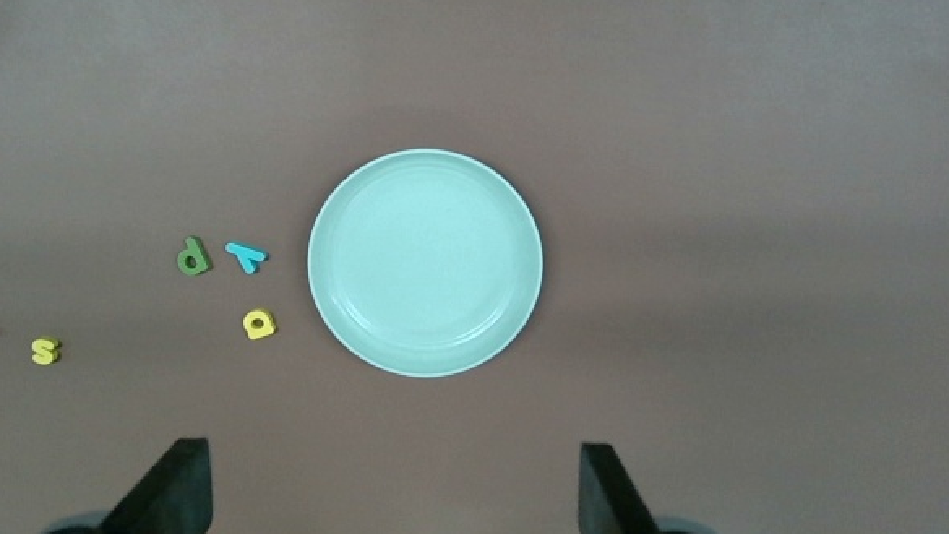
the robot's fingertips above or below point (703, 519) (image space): Above.
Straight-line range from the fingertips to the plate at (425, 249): 15 inches.
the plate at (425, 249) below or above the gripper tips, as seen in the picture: Above.
